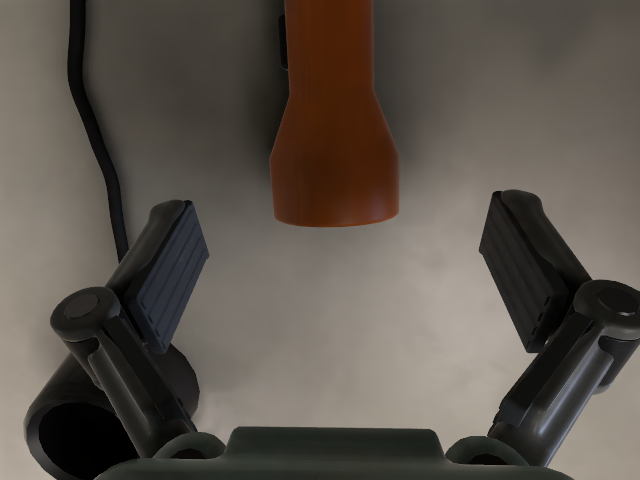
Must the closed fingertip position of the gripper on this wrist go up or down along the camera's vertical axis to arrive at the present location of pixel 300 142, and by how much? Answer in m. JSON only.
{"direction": "up", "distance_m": 0.030}

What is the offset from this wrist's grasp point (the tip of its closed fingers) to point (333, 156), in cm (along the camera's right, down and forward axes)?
(-0.2, -2.4, 0.4)

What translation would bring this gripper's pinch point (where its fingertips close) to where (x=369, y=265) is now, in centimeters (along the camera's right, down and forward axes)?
(1.9, 1.9, 7.3)

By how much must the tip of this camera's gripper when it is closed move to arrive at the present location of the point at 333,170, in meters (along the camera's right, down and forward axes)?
(-0.002, -0.019, 0.005)

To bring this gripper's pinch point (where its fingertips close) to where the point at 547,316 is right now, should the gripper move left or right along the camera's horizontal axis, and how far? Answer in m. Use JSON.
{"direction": "right", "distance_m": 0.048}

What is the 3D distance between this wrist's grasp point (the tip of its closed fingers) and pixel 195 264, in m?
0.05

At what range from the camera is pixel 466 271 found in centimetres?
20.7

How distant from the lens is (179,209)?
12.6 cm

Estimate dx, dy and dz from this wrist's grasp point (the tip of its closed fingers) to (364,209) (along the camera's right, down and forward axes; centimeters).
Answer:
(1.0, -0.6, 1.0)

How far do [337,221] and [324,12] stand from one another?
7.3 centimetres

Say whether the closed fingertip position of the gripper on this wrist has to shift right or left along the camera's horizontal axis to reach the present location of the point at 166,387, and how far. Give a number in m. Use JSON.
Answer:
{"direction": "left", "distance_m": 0.037}

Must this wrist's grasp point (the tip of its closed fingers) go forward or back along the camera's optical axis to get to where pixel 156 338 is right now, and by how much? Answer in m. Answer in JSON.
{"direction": "back", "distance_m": 0.028}

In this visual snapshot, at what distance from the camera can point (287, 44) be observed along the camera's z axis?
153 millimetres

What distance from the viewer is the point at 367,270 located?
21.1cm

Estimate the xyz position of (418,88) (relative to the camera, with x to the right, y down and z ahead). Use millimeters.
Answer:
(45, -69, 180)

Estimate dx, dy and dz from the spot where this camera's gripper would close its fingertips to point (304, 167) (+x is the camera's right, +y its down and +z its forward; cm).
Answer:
(-1.2, -2.1, 0.7)

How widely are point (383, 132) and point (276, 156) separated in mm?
42

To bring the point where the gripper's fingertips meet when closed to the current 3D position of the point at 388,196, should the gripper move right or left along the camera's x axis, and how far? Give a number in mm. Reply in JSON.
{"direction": "right", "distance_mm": 20}

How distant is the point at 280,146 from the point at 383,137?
39mm

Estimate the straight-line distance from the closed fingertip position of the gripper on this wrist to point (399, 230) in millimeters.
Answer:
74
